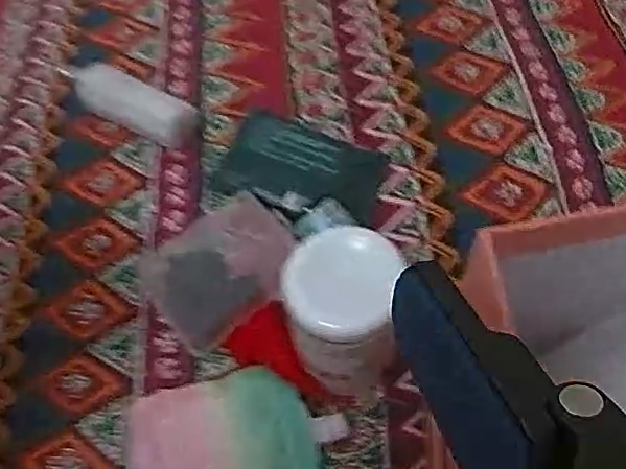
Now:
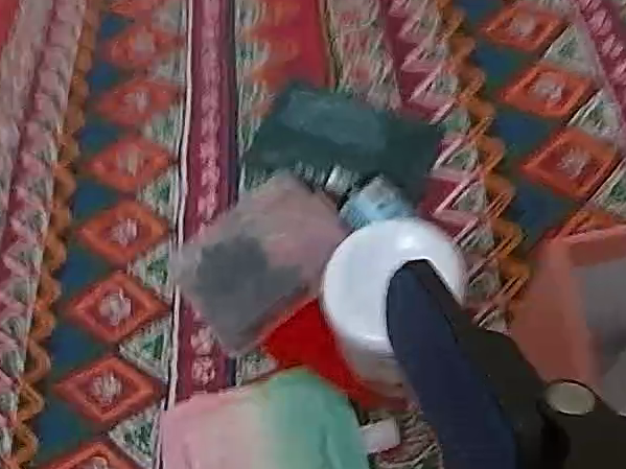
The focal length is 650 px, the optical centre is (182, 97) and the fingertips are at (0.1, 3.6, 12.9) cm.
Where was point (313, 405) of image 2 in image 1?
[269, 400]
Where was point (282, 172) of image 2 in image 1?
[244, 193]
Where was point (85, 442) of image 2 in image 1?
[54, 433]
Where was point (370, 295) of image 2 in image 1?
[329, 290]
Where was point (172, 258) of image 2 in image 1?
[141, 267]
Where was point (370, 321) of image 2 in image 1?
[323, 324]
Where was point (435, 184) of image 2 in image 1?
[382, 206]
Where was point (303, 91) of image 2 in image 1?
[266, 121]
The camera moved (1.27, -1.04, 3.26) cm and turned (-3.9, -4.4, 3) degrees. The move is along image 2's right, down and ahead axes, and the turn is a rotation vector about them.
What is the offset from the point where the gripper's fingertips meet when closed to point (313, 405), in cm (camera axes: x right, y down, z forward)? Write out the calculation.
Match in image 1: (269, 400)
Lens distortion: noticeable, but triangulation still works here
Without the rotation = (269, 400) rotated by (3.9, 4.4, -3) degrees = (332, 345)
Shift in y = 345 − 405 = -60 px
Pixels from centre = 345 − 97 = 248 px
Depth = (focal length × move down − pixels from centre × move ahead) ÷ shift = (650 × (-1.04) − 248 × 3.26) ÷ (-60) = (-676 − 808.48) ÷ (-60) = -1484.48 ÷ (-60) = 24.7 cm
Right of the camera ≈ 5.5 cm
Down from the camera ≈ 12.9 cm
Offset = (right, down, depth) − fingertips = (5.5, 12.9, 24.7) − (0.1, 3.6, 12.9) = (5.4, 9.3, 11.8) cm
Between the fingers? no
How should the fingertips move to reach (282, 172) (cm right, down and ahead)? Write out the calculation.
Match in image 1: (244, 193)
Lens distortion: small
Without the rotation = (244, 193) rotated by (3.9, 4.4, -3) degrees = (298, 144)
Shift in y = 144 − 172 = -28 px
Pixels from centre = 144 − 97 = 47 px
Depth = (focal length × move down − pixels from centre × move ahead) ÷ shift = (650 × (-1.04) − 47 × 3.26) ÷ (-28) = (-676 − 153.22) ÷ (-28) = -829.22 ÷ (-28) = 29.6 cm
Right of the camera = (x − centre x) × depth ÷ focal length = (282 − 182) × 29.6 ÷ 650 = 4.6 cm
Down from the camera = (y − centre y) × depth ÷ focal length = (172 − 97) × 29.6 ÷ 650 = 3.4 cm
Offset = (right, down, depth) − fingertips = (4.6, 3.4, 29.6) − (0.1, 3.6, 12.9) = (4.5, -0.2, 16.7) cm
Between the fingers? no
